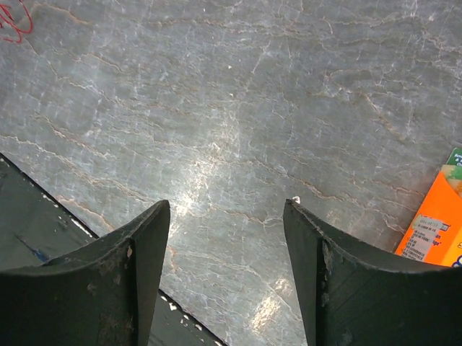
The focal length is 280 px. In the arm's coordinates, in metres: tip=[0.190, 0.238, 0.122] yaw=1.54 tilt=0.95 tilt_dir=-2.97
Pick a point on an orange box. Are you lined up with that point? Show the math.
Orange box: pixel (432, 241)
Going straight down, the gripper lands at: (258, 198)
Error right in the picture: about 0.119 m
Error up in the picture: about -0.024 m
Picture right, in the arm's axes = (cos(yaw), sin(yaw)) = (cos(1.54), sin(1.54)) = (0.031, 1.000)
Picture up, in the arm's axes = (-sin(yaw), cos(yaw)) = (-1.000, 0.031)
Move = error right * picture right + error up * picture up = 0.119 * (0.031, 1.000) + (-0.024) * (-1.000, 0.031) = (0.028, 0.118) m
Goal = tip + move = (0.190, 0.238) + (0.028, 0.118) = (0.218, 0.356) m
Length of the move = sqrt(0.028^2 + 0.118^2) = 0.121 m
Lined up (within 0.02 m)? 0.121 >= 0.02, so no
